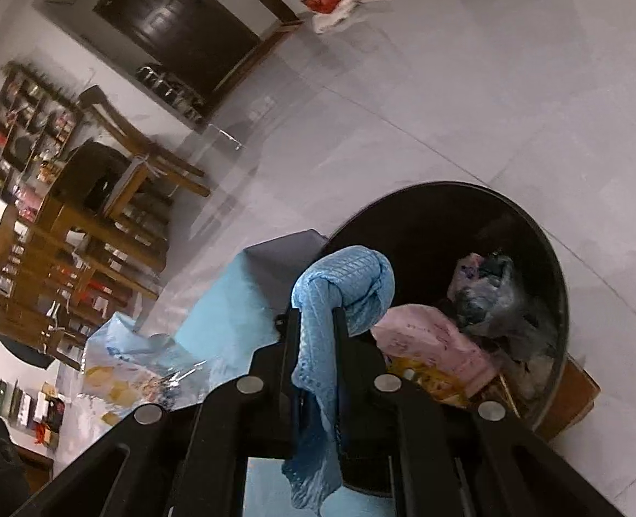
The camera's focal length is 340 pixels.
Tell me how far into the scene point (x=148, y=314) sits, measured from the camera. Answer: Looks like 61.1 inches.
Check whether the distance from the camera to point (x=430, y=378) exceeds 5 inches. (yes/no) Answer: Yes.
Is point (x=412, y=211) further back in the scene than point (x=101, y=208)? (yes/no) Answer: No.
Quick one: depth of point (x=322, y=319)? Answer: It's roughly 4.0 inches from the lens.
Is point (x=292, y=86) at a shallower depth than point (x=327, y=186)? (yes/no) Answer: No.
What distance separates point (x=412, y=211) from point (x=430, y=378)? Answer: Approximately 5.2 inches.
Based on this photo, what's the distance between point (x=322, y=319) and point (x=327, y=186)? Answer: Roughly 36.4 inches.
